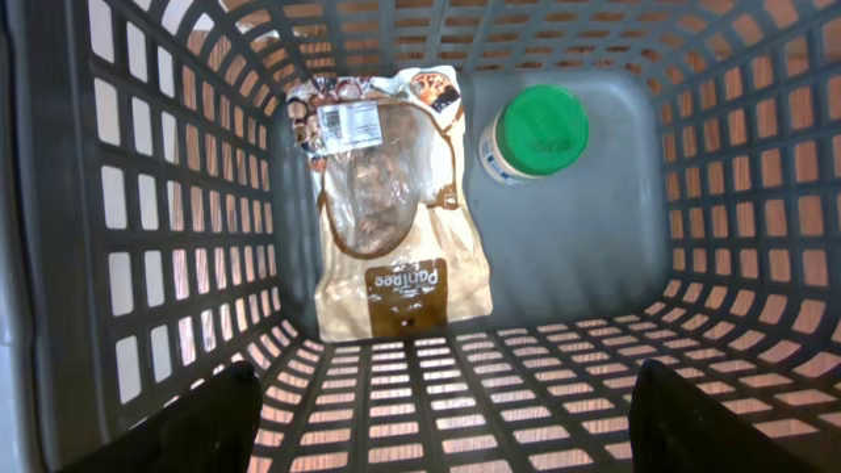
Question: Can the hand, opened 0.1 metres, get around the green-lidded jar at x=532, y=142?
Answer: Yes.

Question: Along whichever side is longest, how long is the green-lidded jar at x=532, y=142?
Answer: 0.093 metres.

Question: Which sits closer to the camera, the grey plastic basket at x=162, y=263 or the green-lidded jar at x=532, y=142, in this frame?
Answer: The grey plastic basket.

Question: How far is the green-lidded jar at x=532, y=142 away from the grey plastic basket at x=162, y=263?
Answer: 0.248 metres.

